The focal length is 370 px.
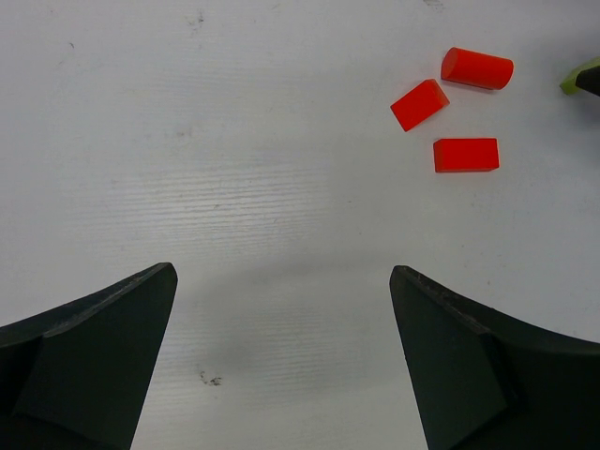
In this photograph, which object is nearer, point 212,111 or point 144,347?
point 144,347

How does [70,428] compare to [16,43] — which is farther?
[16,43]

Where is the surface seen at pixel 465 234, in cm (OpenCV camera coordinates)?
(14.0, 0.3, 30.2)

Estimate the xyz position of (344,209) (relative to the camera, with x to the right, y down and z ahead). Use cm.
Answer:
(3.8, -1.7, 28.9)

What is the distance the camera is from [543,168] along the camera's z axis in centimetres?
31.5

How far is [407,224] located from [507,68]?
0.484ft

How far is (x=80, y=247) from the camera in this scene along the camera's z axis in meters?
0.261

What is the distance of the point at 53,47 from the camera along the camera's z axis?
264mm

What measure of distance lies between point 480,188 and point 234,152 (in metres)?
0.205

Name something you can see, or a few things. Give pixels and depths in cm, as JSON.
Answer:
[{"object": "red cylinder", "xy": [477, 67], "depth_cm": 28.7}, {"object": "red rectangular block", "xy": [466, 154], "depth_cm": 29.2}]

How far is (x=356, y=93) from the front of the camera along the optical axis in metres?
0.294

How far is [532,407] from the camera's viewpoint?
6.2cm

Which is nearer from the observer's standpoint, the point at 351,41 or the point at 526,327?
the point at 526,327

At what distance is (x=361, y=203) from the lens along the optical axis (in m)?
0.291

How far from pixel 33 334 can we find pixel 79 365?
0.047ft

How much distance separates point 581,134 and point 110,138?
0.394m

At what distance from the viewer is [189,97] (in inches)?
10.84

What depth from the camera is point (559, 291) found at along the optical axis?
12.30 inches
